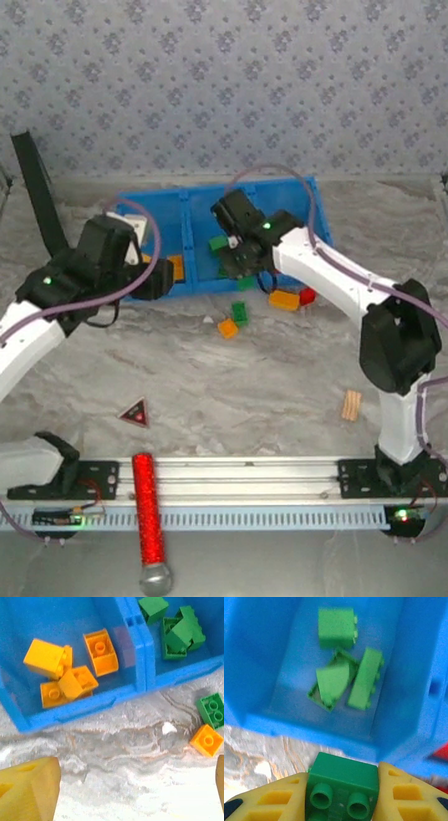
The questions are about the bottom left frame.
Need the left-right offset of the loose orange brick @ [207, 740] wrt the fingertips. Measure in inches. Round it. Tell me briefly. Roughly 4 in to the right for the loose orange brick @ [207, 740].
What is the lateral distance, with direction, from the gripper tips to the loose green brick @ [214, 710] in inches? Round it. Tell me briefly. Roughly 4 in to the right.
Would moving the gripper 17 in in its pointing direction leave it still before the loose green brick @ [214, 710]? nope
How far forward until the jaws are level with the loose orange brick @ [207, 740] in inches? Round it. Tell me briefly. 7 in more.
